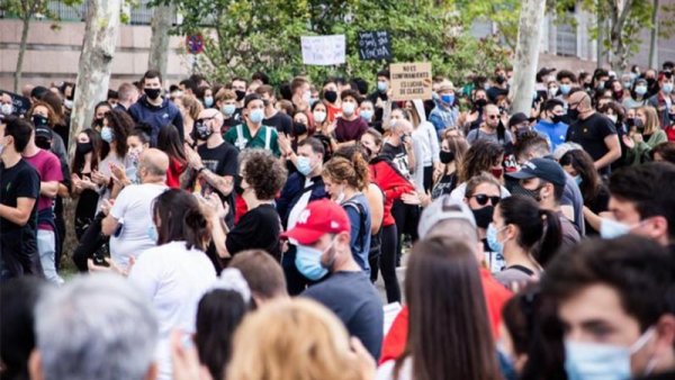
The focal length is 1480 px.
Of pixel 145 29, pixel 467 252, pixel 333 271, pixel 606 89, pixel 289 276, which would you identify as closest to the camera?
pixel 467 252

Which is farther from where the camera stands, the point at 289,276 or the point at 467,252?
the point at 289,276

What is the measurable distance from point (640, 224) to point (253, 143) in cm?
869

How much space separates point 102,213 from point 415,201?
3.48m

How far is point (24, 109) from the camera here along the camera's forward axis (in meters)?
18.3

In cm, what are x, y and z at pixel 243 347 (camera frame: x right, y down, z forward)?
(-27, 46, 429)

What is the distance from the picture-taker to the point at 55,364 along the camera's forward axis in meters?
3.96

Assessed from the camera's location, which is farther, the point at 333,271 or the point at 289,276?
the point at 289,276

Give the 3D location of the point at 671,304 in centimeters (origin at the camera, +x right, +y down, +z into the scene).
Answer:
(104, 36, 462)

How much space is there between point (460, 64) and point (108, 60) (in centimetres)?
1294

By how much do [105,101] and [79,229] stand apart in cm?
254

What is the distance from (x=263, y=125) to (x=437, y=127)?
5376 mm

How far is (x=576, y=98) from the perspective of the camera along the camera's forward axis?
56.1 feet

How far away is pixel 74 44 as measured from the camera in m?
33.4

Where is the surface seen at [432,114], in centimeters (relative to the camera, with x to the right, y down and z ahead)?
(134, -107, 2089)

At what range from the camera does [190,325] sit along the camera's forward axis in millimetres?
7371

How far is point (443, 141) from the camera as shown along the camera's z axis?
14586mm

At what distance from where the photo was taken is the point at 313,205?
24.8 feet

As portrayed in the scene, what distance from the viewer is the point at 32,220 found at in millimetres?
11336

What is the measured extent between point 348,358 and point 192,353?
106 cm

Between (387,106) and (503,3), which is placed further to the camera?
(503,3)

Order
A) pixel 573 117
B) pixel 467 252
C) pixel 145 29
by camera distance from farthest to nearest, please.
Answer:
pixel 145 29 > pixel 573 117 > pixel 467 252

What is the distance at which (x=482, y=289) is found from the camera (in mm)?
5375
